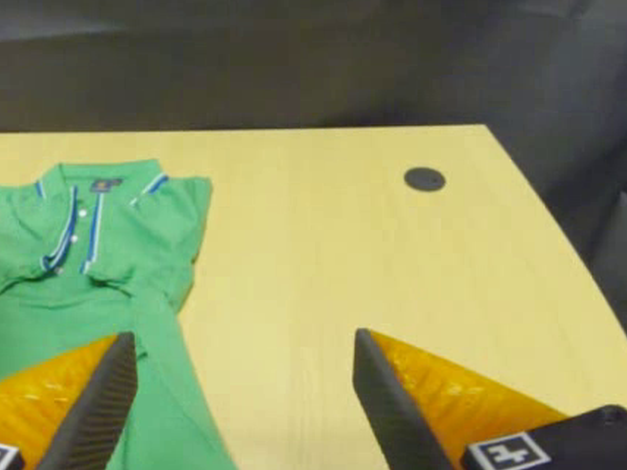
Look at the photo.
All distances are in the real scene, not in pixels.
Input: How far are the spot at column 336, row 357 and the spot at column 295, row 297 from each other?
Output: 0.081 m.
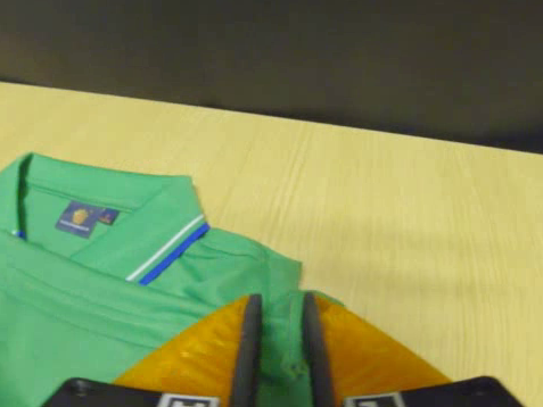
Input: How far are the spot at column 350, row 31 and the spot at column 165, row 181 from each other?
Output: 0.176 m.
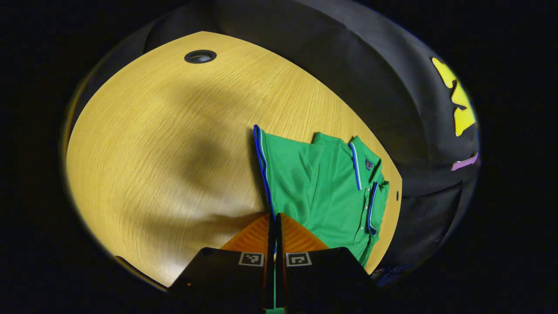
Input: How far are the spot at column 321, row 214 and the spot at column 345, row 186 from each other?
Output: 0.076 m.
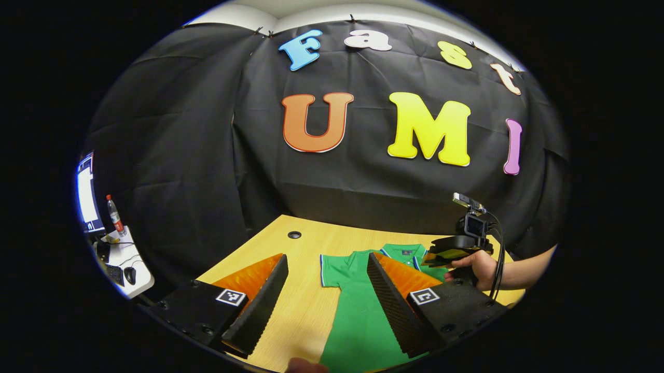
Input: How far are the spot at column 326, row 285 and the spot at column 420, row 128 from each other?
Output: 0.638 m.
